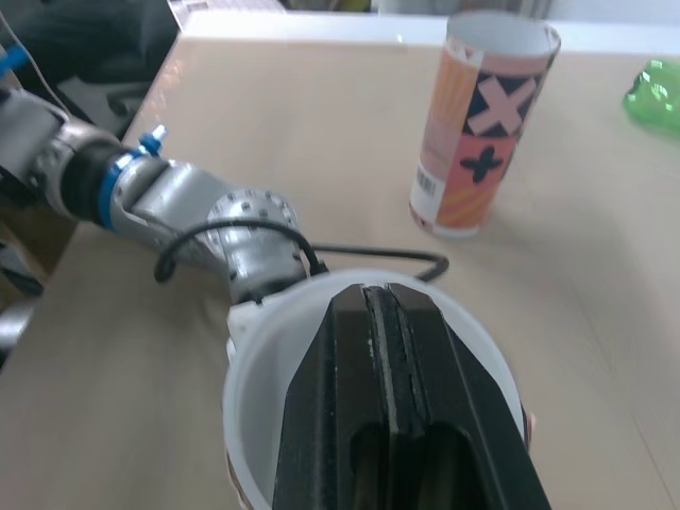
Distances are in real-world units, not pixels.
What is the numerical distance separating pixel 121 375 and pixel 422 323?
0.24 metres

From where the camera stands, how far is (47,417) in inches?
9.23

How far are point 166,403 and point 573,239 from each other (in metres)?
0.33

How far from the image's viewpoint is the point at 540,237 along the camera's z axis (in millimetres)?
341

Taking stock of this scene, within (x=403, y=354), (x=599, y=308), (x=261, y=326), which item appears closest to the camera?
(x=403, y=354)

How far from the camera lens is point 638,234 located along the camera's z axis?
1.143 feet

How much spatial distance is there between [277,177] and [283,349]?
0.30 metres

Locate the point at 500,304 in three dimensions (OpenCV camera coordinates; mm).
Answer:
(114, 34, 297)

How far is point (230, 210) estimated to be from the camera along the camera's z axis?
25.0 cm

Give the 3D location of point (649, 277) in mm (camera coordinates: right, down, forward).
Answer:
(238, 16, 318)

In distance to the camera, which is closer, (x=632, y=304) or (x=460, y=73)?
(x=460, y=73)

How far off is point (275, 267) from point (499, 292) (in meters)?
0.17

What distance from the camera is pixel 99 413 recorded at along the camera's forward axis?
23.6 centimetres

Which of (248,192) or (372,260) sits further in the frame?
(372,260)

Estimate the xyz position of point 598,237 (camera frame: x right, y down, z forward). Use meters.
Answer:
(0.214, -0.016, 0.344)

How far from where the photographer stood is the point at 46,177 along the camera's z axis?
28.0 cm

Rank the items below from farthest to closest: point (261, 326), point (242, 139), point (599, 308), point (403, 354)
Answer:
point (242, 139) > point (599, 308) > point (261, 326) > point (403, 354)

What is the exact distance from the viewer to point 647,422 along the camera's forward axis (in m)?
0.24

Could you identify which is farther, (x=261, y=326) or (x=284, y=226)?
(x=284, y=226)

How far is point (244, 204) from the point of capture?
252mm

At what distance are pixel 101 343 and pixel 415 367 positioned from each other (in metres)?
0.26

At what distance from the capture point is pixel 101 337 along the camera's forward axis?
0.27 meters

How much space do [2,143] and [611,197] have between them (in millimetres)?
482
